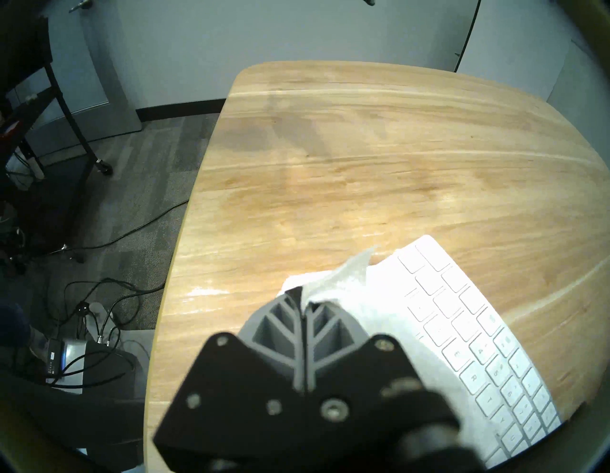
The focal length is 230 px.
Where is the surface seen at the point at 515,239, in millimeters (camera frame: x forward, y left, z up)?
(193, -207, -8)

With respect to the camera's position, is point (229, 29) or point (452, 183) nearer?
point (452, 183)

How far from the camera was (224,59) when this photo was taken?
1.341 meters

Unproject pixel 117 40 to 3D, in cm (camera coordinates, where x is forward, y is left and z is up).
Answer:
(107.0, 114.5, 118.5)

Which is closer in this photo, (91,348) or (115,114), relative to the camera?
(91,348)

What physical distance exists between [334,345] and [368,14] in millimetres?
1814

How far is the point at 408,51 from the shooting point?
1393mm

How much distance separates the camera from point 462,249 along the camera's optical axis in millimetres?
184

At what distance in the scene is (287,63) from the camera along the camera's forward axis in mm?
396

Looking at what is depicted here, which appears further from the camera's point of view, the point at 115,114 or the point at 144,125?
the point at 144,125

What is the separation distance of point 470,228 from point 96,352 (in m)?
0.772

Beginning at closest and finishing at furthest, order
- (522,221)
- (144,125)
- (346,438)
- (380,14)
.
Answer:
(346,438) < (522,221) < (380,14) < (144,125)

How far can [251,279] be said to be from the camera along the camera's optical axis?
16.1 cm

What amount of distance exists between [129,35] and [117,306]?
5.089ft

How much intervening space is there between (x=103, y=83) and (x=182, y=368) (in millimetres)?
1866

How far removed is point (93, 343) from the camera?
1.584 ft

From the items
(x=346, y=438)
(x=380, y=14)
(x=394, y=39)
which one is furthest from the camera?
(x=394, y=39)

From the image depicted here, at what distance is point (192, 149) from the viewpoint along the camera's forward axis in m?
1.374

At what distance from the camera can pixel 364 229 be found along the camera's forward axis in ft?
0.625

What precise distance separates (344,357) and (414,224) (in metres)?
0.162

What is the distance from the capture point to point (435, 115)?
0.315 metres

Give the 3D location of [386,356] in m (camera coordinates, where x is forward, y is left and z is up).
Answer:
(0.066, -0.025, -0.037)

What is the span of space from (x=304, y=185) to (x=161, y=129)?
174.0 centimetres
